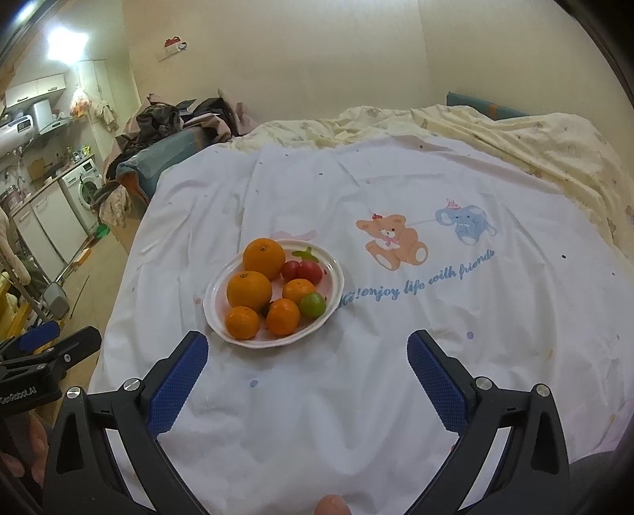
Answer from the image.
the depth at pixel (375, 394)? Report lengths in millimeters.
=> Pixel (375, 394) sits about 209 mm away.
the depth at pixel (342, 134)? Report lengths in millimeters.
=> Pixel (342, 134) sits about 921 mm away.
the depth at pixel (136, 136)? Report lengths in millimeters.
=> Pixel (136, 136) sits about 674 mm away.
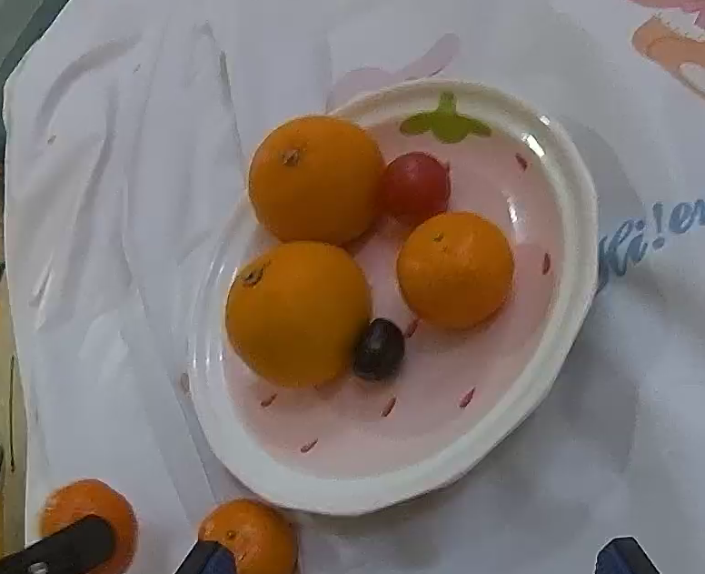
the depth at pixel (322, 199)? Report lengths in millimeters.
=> Pixel (322, 199) sits about 239 mm away.
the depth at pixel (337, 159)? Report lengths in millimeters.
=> Pixel (337, 159) sits about 237 mm away.
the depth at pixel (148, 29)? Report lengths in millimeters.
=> Pixel (148, 29) sits about 519 mm away.
